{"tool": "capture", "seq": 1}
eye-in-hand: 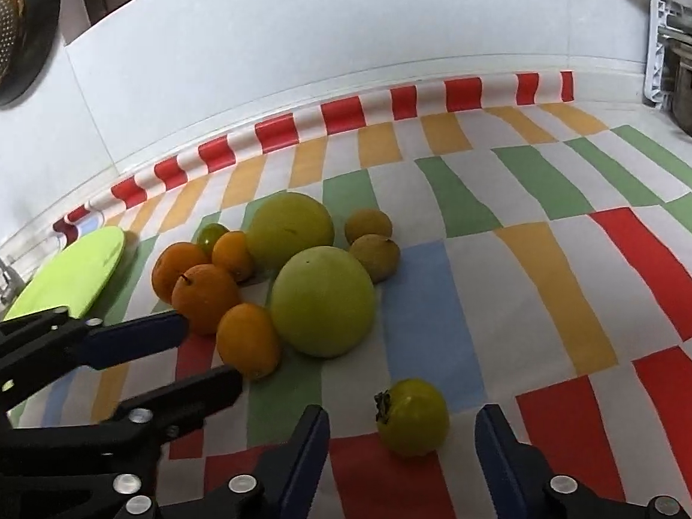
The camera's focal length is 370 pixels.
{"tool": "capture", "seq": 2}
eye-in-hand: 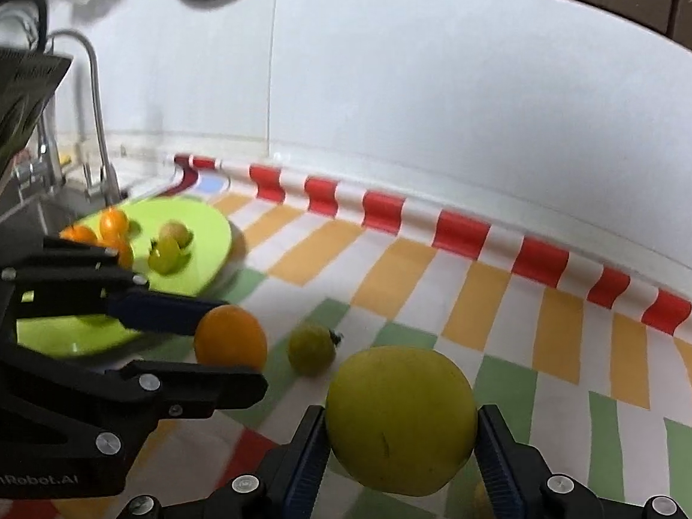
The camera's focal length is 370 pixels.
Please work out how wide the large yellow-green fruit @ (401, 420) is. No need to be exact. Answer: 2 inches
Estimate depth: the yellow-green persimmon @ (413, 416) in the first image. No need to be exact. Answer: 5 inches
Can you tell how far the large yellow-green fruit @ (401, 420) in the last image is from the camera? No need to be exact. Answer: 4 inches
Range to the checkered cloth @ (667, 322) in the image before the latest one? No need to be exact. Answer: 6 inches
